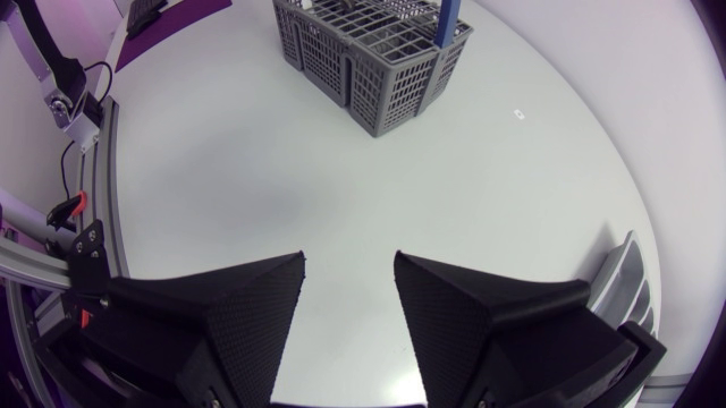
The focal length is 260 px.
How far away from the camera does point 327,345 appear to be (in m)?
0.220

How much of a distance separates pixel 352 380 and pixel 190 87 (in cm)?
46.9

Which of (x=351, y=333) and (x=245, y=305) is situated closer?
(x=245, y=305)

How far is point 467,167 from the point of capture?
298 mm

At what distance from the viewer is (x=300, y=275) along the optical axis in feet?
0.401

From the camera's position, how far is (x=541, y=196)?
286mm

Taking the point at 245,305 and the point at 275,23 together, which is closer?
the point at 245,305

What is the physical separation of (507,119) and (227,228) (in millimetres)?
411

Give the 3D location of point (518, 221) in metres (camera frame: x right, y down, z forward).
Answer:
(0.208, 0.038, 0.273)

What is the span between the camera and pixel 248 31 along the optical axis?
1.309ft

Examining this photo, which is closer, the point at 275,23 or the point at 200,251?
the point at 200,251

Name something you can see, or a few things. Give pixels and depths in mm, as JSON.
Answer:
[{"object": "basket", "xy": [374, 51], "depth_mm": 198}]

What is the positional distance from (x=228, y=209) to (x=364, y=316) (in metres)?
0.188

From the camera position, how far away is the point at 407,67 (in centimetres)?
20.9

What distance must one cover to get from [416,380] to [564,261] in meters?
0.246

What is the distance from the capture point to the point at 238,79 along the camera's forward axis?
0.345 metres

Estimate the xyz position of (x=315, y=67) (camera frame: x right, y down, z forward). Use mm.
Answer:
(-46, -154, 293)

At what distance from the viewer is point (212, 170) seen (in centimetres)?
28.6
